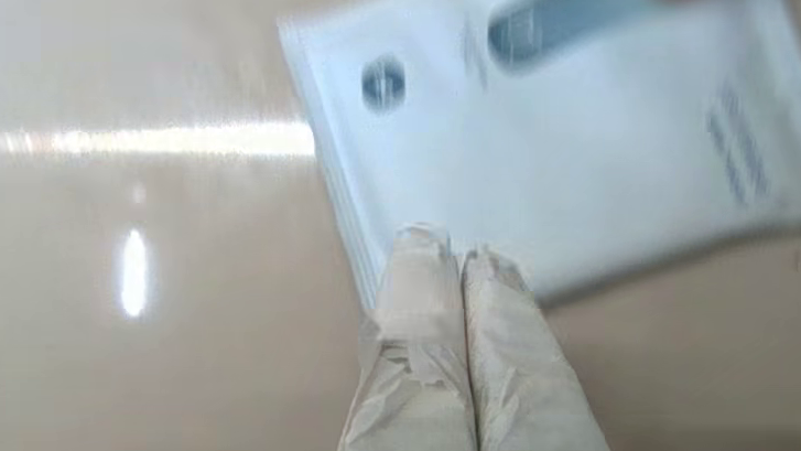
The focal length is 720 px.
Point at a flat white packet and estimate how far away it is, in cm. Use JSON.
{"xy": [571, 119], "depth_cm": 18.3}
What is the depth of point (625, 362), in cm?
18.6
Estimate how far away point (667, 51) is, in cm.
17.8
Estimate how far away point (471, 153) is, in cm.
18.9
